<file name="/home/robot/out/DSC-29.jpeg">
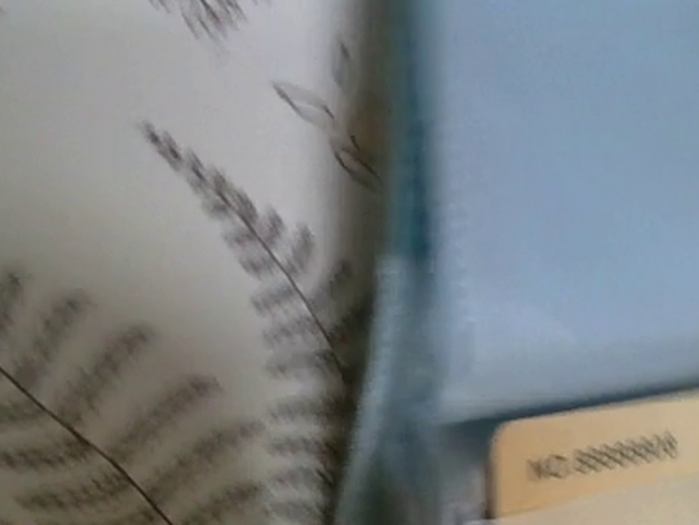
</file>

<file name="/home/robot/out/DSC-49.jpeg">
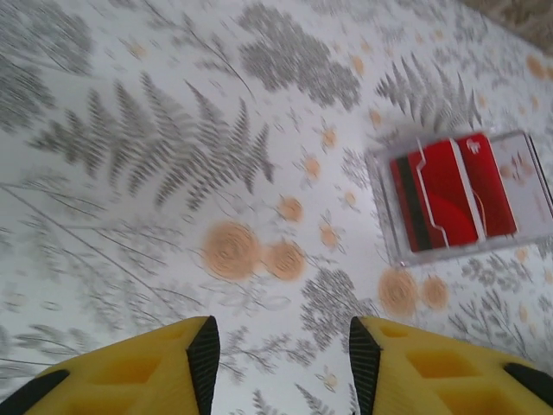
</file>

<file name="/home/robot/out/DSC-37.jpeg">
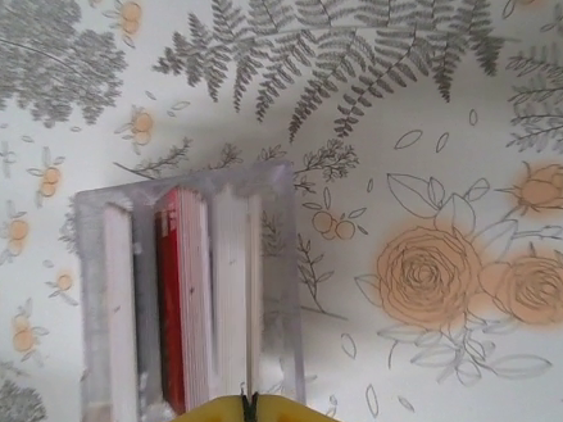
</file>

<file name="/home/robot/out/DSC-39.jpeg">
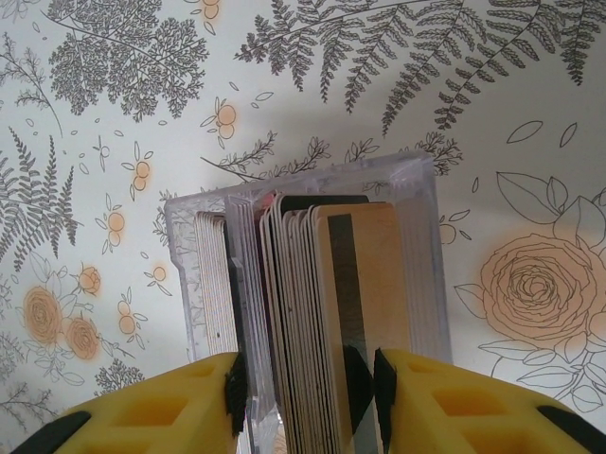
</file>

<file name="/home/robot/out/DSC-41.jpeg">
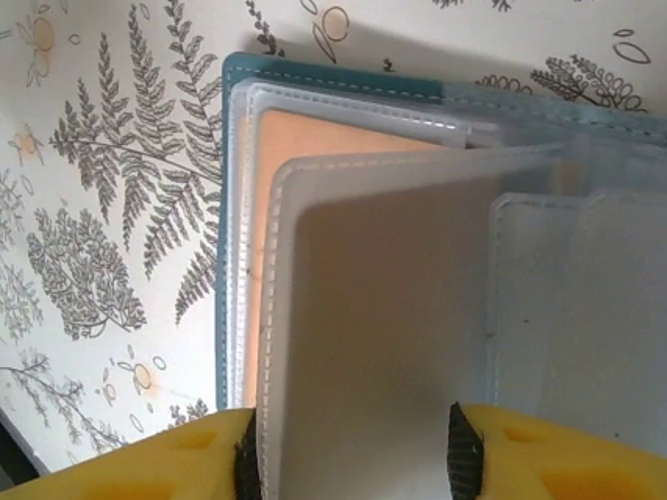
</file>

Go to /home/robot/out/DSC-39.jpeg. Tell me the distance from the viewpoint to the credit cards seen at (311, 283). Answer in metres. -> I'd estimate 0.09 m.
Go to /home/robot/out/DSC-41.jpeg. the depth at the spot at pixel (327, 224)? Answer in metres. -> Maybe 0.08 m.
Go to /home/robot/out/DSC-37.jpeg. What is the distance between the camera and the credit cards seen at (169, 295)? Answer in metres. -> I'd say 0.17 m.
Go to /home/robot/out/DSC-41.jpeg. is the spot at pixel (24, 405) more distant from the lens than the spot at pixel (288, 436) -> yes
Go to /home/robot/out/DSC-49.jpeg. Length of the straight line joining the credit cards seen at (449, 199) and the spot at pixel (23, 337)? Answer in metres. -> About 0.30 m apart.
